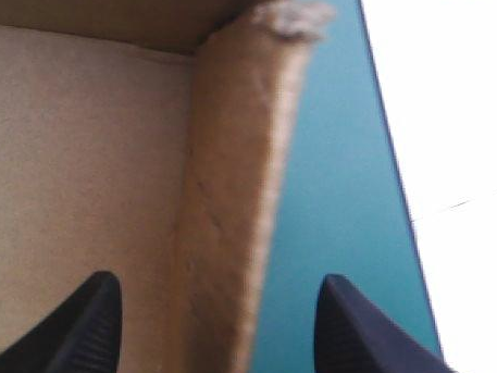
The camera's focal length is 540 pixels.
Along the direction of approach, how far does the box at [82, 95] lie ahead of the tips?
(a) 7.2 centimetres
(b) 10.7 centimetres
a
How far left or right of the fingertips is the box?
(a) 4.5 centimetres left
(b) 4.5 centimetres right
a
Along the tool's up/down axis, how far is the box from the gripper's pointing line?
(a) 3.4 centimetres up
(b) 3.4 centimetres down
a
